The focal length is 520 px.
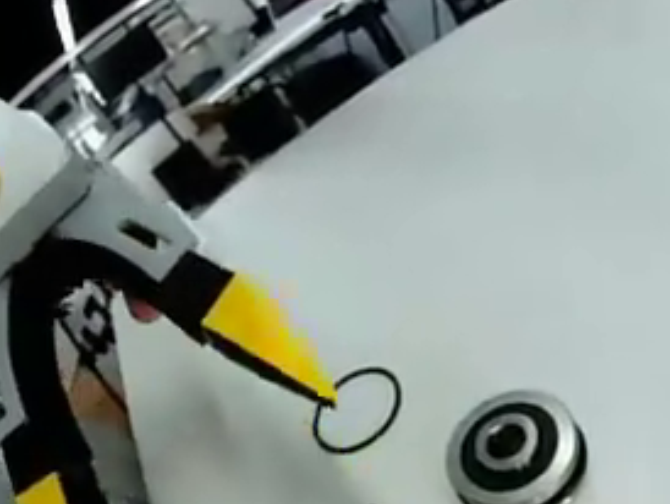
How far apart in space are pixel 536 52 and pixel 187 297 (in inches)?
15.87

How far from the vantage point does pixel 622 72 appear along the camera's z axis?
0.31m

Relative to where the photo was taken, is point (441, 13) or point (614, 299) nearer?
point (614, 299)

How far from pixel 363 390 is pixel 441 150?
206 millimetres

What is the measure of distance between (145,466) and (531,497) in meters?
0.22

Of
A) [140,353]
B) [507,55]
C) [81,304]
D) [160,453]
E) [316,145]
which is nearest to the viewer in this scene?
[160,453]

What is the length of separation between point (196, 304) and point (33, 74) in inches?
191.67

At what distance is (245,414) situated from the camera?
0.816 ft

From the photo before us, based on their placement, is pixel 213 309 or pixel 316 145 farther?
pixel 316 145

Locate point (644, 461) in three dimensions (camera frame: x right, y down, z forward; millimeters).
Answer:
(90, 59, 122)

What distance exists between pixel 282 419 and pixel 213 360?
3.78 inches

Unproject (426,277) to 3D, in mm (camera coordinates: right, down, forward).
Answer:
(45, 13, 252)

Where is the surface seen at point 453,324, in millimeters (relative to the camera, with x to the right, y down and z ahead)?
(51, 31, 215)

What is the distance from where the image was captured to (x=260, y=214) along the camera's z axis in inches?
18.58

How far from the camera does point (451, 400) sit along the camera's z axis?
18.4cm

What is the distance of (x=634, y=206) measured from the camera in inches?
8.10

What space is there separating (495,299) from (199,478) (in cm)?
16.4

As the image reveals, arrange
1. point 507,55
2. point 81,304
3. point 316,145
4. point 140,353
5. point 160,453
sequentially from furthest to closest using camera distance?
point 81,304 → point 316,145 → point 507,55 → point 140,353 → point 160,453

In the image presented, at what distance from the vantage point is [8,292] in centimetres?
16.8

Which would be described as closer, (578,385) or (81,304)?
(578,385)

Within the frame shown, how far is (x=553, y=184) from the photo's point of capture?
9.95 inches

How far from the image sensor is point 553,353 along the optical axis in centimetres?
17.3

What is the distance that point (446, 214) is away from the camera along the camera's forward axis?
0.29 metres
